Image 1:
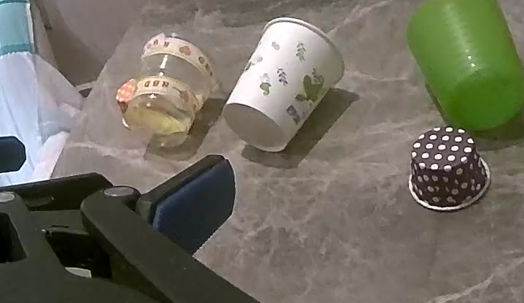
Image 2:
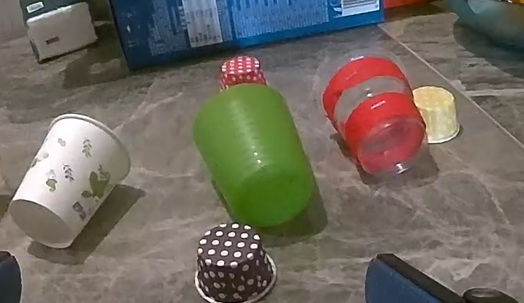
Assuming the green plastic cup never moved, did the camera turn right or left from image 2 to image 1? left
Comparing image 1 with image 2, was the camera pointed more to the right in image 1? no
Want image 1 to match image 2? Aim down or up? up
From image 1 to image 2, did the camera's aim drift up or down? up
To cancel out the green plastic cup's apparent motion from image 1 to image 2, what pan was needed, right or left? left
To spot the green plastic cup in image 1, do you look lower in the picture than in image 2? no
